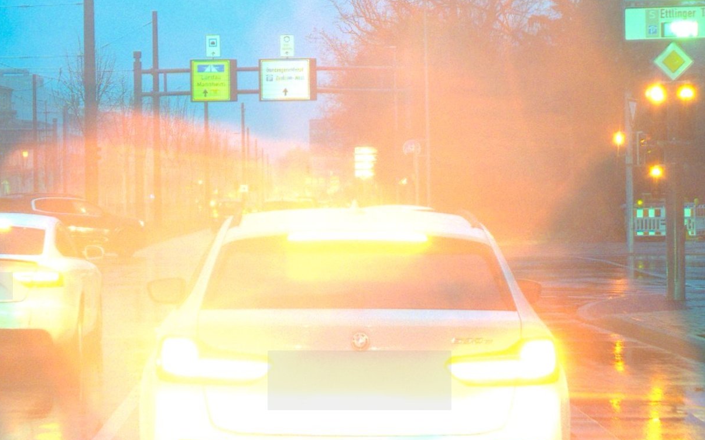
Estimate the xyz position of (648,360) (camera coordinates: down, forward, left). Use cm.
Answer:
(53, 757, -112)

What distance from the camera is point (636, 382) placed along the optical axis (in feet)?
24.8

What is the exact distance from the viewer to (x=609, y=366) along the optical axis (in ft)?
25.0

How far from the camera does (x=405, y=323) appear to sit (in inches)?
300

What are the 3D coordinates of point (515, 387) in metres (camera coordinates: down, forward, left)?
(0.63, 7.62, -0.62)

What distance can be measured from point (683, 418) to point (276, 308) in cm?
159

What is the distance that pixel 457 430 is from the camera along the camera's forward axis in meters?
7.58

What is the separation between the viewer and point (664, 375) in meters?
7.58

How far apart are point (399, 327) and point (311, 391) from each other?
1.37 ft

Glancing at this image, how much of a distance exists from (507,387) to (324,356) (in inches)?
27.9

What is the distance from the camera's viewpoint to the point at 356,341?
25.0ft

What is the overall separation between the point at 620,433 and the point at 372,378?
3.15 feet

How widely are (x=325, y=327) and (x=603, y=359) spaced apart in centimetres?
106

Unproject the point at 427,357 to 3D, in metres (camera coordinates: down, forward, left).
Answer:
(0.52, 7.61, -0.28)

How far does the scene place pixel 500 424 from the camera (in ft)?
25.0

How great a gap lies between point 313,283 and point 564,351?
100 cm

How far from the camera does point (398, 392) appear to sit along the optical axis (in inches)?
298

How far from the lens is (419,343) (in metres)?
7.58
